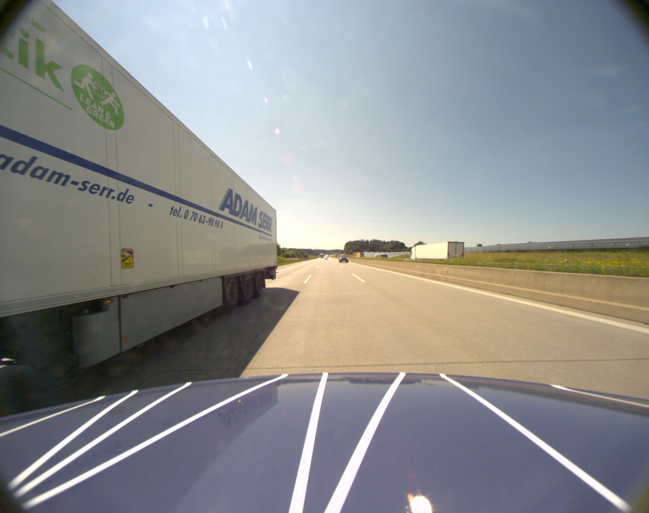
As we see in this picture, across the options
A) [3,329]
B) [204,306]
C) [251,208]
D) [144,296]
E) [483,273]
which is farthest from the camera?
[483,273]

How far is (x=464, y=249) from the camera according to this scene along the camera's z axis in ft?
115

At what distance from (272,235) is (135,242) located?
313 inches

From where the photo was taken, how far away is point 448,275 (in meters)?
12.1

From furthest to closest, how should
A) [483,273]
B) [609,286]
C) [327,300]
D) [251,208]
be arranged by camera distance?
[483,273] > [327,300] > [251,208] > [609,286]

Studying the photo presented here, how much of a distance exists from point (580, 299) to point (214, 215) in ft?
30.4

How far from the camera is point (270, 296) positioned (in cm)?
968

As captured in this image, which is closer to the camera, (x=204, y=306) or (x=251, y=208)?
(x=204, y=306)

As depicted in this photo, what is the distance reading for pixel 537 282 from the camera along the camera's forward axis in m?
6.97

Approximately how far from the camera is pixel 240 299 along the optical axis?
7106 mm

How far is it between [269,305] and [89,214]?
5.95 meters

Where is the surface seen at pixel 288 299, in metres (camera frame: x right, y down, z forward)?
(-1.46, 1.57, 8.91)

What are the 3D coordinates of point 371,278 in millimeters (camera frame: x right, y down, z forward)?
(3168, 1359, 15926)

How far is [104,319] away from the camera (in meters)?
3.01

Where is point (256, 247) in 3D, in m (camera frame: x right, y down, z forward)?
(-2.53, -0.42, 8.32)

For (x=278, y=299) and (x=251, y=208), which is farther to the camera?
(x=278, y=299)

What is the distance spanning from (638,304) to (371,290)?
23.9ft

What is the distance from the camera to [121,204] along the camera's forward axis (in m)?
2.87

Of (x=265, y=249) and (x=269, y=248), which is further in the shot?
(x=269, y=248)

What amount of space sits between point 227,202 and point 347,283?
28.9 feet

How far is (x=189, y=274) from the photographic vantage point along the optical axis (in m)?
4.22

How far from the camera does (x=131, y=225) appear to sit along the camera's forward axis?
9.82 ft

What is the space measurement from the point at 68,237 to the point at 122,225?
0.64m
